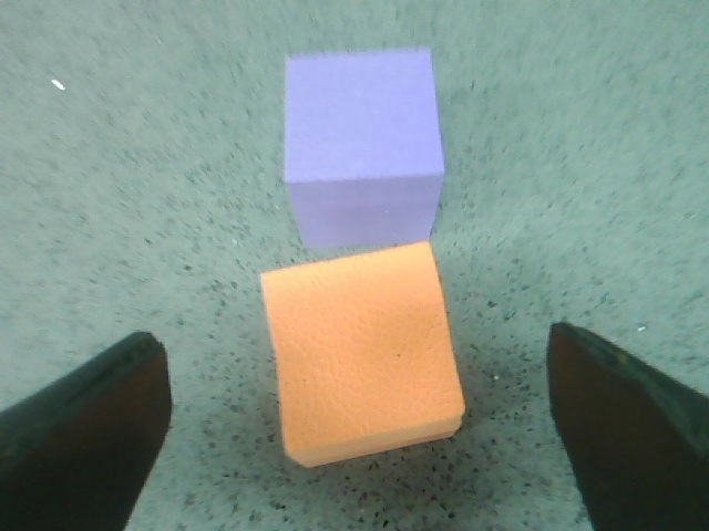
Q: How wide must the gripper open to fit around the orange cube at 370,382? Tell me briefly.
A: The width of the orange cube at 370,382 is 5.6 centimetres.
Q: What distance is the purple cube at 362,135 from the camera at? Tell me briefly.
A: The estimated depth of the purple cube at 362,135 from the camera is 20.9 centimetres.
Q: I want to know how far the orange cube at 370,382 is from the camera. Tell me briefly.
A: The distance between the lens and the orange cube at 370,382 is 16.8 centimetres.
